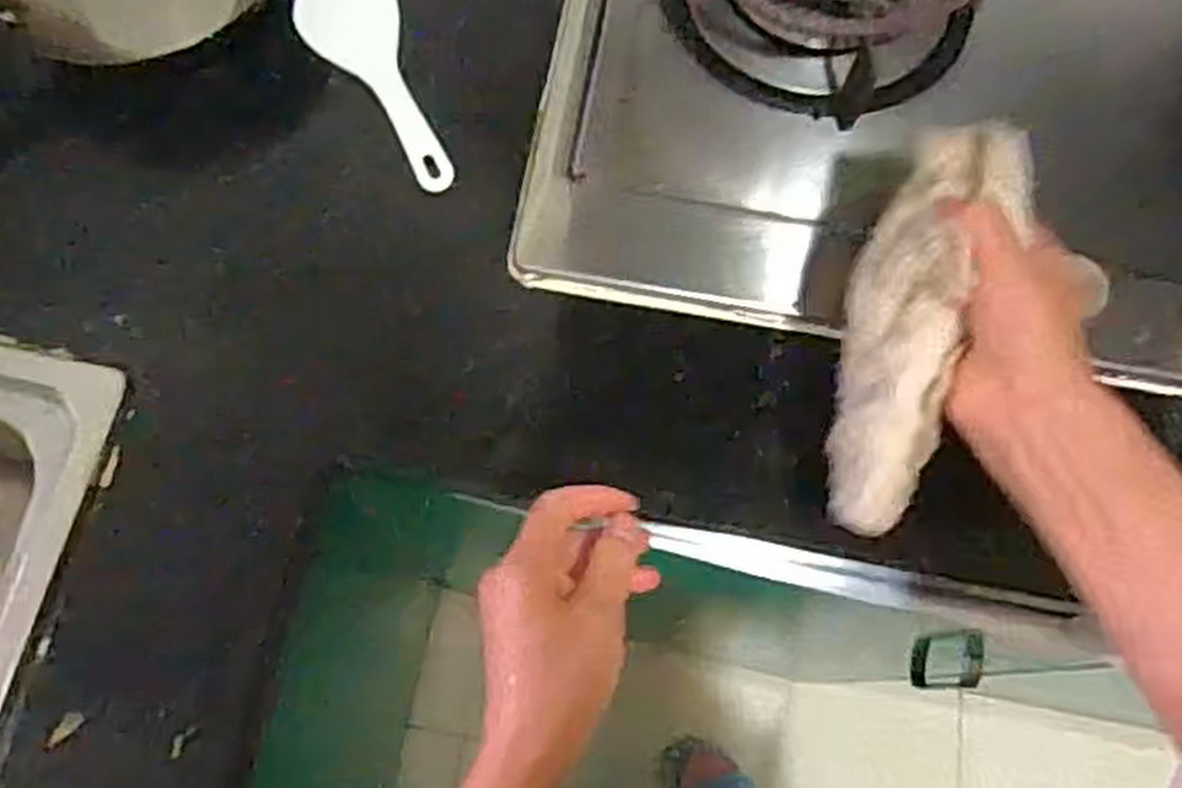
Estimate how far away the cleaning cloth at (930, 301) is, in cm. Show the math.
Edges: (1011, 125), (833, 522)
True span ≈ 20.3 cm
Span in pixels = √((1011 − 833)² + (522 − 125)²) = 435 px
Focal length ≈ 950 px
Distance from the camera = focal length × true span ÷ span in pixels = 950 × 20.3 ÷ 435 = 44.3 cm
